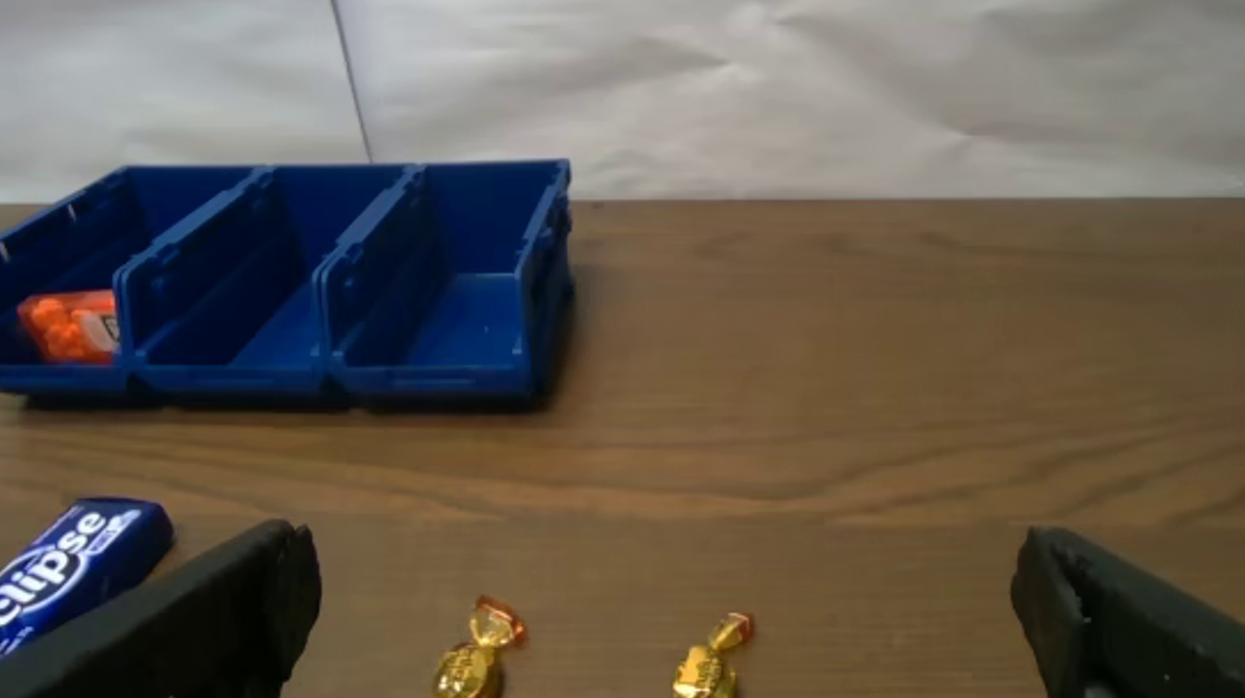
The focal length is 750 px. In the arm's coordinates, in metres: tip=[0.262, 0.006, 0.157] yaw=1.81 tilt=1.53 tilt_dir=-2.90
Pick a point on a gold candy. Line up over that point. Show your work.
Gold candy: pixel (472, 673)
Where the gripper would land: below the image
Offset right in the image ≈ -0.075 m
Offset up in the image ≈ 0.081 m
Image right, in the arm's axes = (cos(yaw), sin(yaw)) = (cos(1.81), sin(1.81)) = (-0.237, 0.972)
Image up, in the arm's axes = (-sin(yaw), cos(yaw)) = (-0.972, -0.237)
Move = offset right · image right + offset up · image up = -0.075 · (-0.237, 0.972) + 0.081 · (-0.972, -0.237) = (-0.061, -0.092) m
New position = tip + move = (0.262, 0.006) + (-0.061, -0.092) = (0.201, -0.086) m
Distance to move = √((-0.061)² + (-0.092)²) = 0.110 m
Lined up before moving (within 0.02 m)? 0.110 ≥ 0.02, so no
